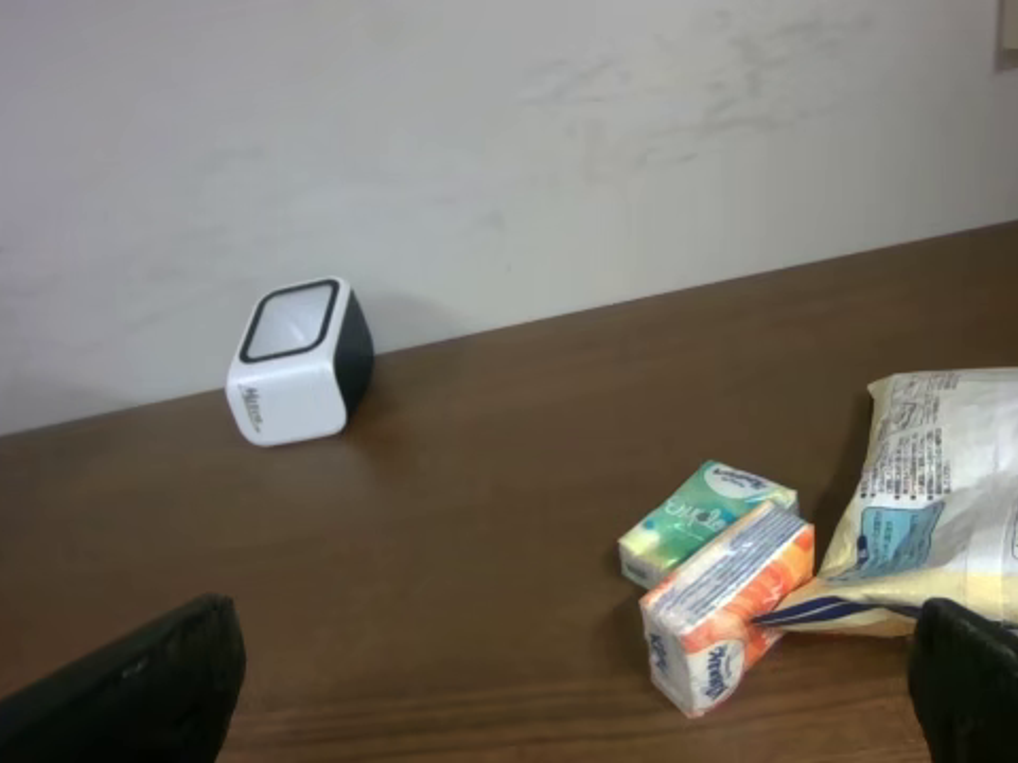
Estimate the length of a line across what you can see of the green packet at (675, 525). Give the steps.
Physical size ≈ 7.8 cm
Edge pixels: (620, 553), (767, 481)
Size in pixels = √((767 - 620)² + (553 - 481)²) = 164 px
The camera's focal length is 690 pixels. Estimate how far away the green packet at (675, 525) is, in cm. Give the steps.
Distance = focal length × physical size / size in pixels = 690 × 7.8 / 164 = 32.8 cm
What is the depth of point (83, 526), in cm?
50.1
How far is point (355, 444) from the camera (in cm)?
51.5
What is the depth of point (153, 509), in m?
0.499
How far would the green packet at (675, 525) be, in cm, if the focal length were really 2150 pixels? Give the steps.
Distance = focal length × physical size / size in pixels = 2150 × 7.8 / 164 = 102.3 cm
